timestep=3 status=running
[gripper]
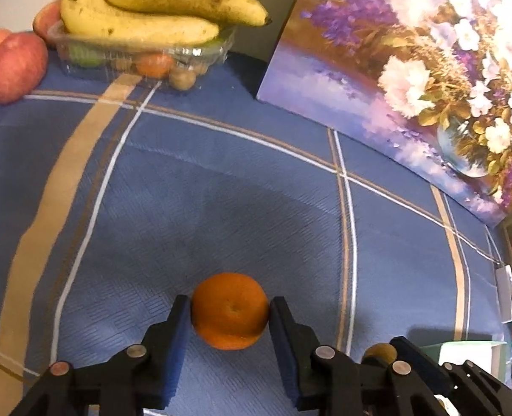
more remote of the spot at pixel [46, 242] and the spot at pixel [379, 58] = the spot at pixel [379, 58]
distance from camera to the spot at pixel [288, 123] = 258 mm
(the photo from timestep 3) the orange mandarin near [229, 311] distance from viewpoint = 106 mm
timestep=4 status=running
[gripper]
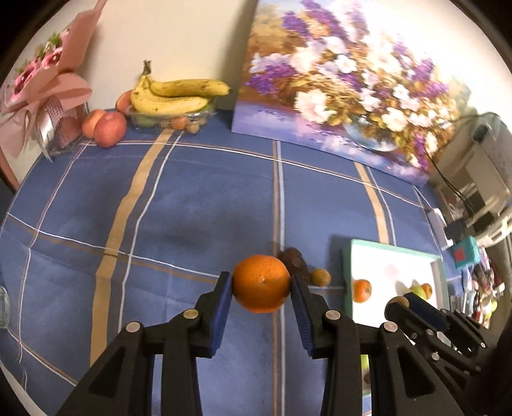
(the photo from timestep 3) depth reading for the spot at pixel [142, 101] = 207 mm
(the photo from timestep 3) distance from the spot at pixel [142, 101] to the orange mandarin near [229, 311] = 197 mm
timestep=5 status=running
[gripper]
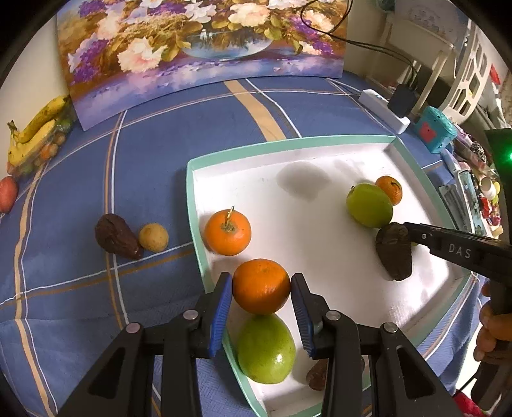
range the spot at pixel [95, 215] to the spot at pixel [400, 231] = 314 mm
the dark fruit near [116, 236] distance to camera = 136 mm
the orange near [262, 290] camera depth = 108 mm
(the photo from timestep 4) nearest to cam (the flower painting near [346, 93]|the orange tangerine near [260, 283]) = the orange tangerine
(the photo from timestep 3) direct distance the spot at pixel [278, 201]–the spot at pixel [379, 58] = 192 mm
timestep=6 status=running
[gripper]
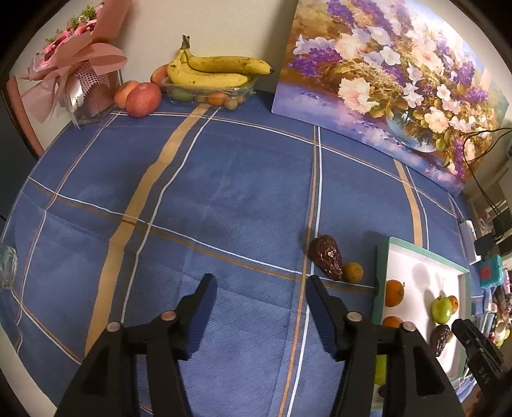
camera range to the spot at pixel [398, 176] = 323 mm
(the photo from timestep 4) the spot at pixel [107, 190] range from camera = 248 mm
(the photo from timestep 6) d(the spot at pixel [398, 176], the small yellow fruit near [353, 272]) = 269 mm
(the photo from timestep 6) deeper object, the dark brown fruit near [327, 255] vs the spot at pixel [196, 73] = the spot at pixel [196, 73]
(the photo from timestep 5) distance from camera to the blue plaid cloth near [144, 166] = 192 mm
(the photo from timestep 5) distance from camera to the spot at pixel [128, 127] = 224 mm
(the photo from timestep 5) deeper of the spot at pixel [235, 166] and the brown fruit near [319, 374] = the spot at pixel [235, 166]
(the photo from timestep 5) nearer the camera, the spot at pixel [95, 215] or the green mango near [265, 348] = the green mango near [265, 348]
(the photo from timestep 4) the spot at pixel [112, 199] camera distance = 242 mm
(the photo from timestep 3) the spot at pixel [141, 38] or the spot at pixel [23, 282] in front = the spot at pixel [23, 282]
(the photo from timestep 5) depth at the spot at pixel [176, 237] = 163 mm
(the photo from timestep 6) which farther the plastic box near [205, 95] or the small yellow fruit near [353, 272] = the plastic box
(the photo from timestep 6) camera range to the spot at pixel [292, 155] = 291 mm
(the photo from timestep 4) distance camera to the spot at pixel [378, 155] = 396 mm
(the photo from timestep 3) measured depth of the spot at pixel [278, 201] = 204 mm
